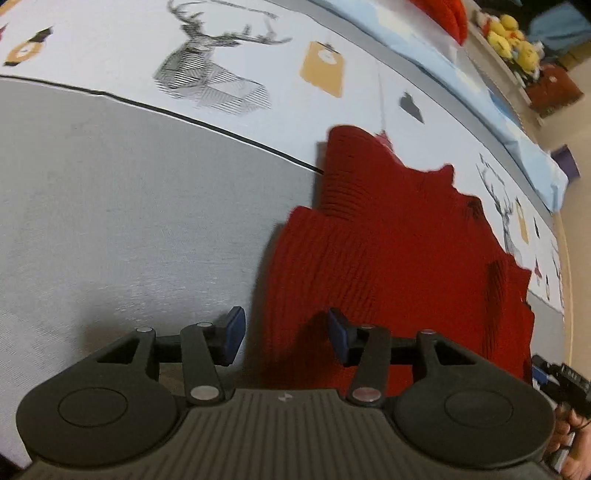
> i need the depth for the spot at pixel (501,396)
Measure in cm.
4.8 cm
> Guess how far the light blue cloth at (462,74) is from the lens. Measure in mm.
557 mm
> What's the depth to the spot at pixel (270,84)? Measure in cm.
26.0 cm
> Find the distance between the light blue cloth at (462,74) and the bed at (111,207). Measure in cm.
87.6 cm
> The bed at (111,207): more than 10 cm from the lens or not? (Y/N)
Y
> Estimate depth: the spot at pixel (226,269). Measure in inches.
7.6 in
